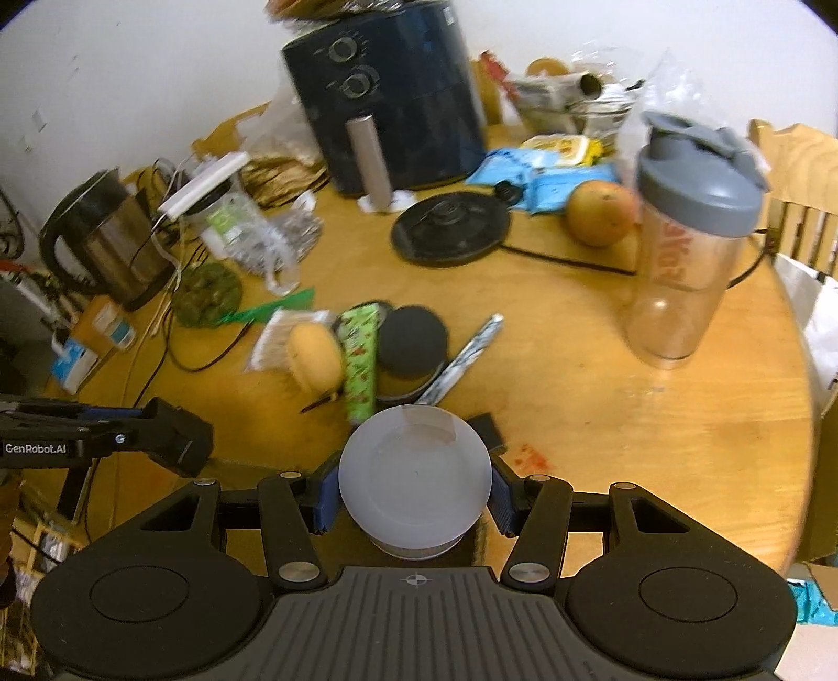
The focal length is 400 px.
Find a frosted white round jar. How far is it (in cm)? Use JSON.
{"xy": [416, 484], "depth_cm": 11.7}
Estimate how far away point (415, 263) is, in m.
0.45
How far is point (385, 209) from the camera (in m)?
0.53
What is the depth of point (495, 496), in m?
0.12
